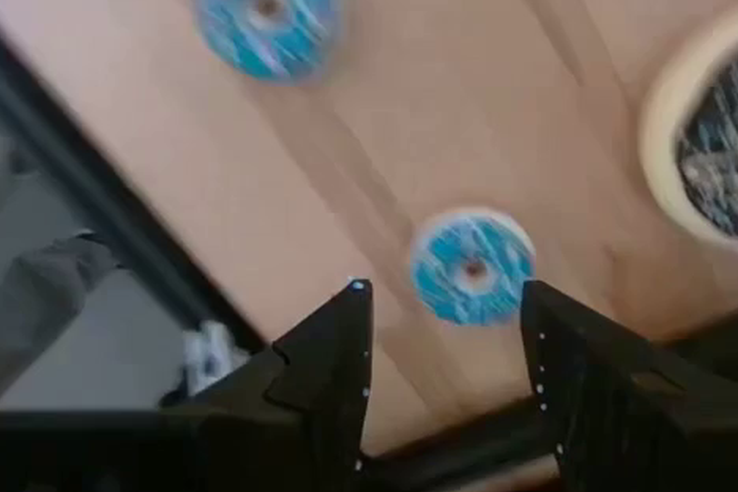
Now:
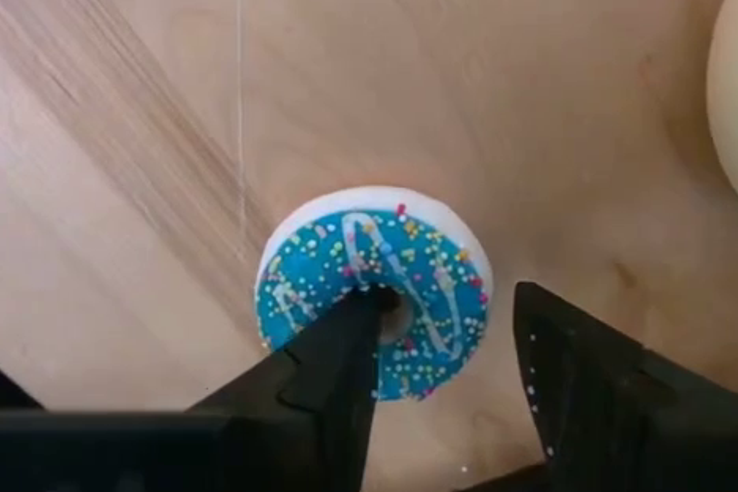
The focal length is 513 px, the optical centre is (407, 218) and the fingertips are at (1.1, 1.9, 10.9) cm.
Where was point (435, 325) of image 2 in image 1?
[509, 280]
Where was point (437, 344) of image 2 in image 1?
[511, 291]
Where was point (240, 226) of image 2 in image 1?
[392, 225]
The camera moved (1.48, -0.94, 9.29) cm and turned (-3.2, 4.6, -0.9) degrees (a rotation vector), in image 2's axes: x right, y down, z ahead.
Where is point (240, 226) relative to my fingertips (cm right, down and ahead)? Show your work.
Match in image 1: (392, 225)
Lens distortion: small
Without the rotation = (392, 225) rotated by (3.2, -4.6, 0.9) degrees = (351, 196)
Shift in x = 351 - 240 = 111 px
Pixels from centre = 351 - 407 = -56 px
Depth = (focal length * move right - pixels from centre * move ahead) / shift = (513 * 1.48 - (-56) * 9.29) / 111 = (759.24 - (-520.24)) / 111 = 1279.48 / 111 = 11.5 cm
Right of the camera = (x - centre x) * depth / focal length = (240 - 407) * 11.5 / 513 = -3.7 cm
Down from the camera = (y - centre y) * depth / focal length = (226 - 218) * 11.5 / 513 = 0.2 cm
Offset = (right, down, depth) - fingertips = (-3.7, 0.2, 11.5) - (1.1, 1.9, 10.9) = (-4.8, -1.7, 0.6) cm
Between the fingers? maybe
